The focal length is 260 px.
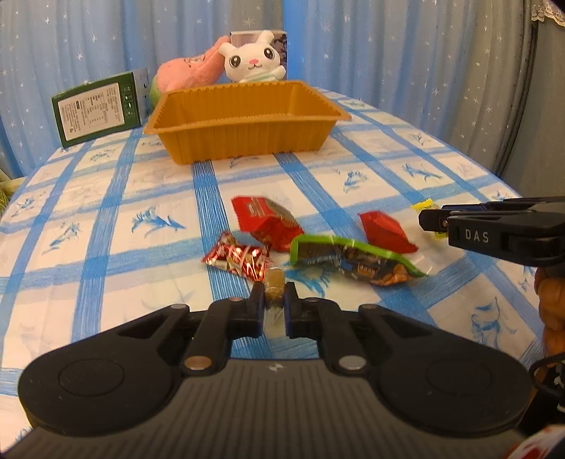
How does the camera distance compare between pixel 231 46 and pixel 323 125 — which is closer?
pixel 323 125

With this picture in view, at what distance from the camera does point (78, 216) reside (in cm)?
25.5

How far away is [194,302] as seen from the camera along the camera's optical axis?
179 millimetres

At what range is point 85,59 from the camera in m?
0.598

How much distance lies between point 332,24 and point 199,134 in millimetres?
716

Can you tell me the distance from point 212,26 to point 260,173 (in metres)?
0.703

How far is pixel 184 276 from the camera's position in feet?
0.649

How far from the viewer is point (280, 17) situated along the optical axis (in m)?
0.639

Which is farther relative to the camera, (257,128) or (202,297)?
(257,128)

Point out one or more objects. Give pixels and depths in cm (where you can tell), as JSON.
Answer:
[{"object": "empty orange tray", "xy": [247, 116]}, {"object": "white plush rabbit", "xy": [252, 58], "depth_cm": 47.6}, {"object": "red-and-white striped wrapper", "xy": [242, 260], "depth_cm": 19.5}, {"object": "green-edged packet", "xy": [352, 260], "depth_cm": 18.2}, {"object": "pink plush", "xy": [190, 70], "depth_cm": 52.3}, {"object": "small brown candy", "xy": [274, 285], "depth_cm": 14.4}]

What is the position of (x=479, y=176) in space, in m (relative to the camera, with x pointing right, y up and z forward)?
(0.345, 0.079, 0.342)

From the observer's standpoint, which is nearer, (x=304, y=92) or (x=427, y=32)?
(x=304, y=92)

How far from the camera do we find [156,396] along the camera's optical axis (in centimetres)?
4.5

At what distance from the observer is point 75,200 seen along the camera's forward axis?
0.281 metres

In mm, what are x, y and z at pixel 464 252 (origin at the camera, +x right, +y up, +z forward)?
(189, -29, 214)

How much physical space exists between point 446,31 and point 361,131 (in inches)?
32.23

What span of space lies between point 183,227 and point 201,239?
0.027m

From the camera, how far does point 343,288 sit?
0.625 feet
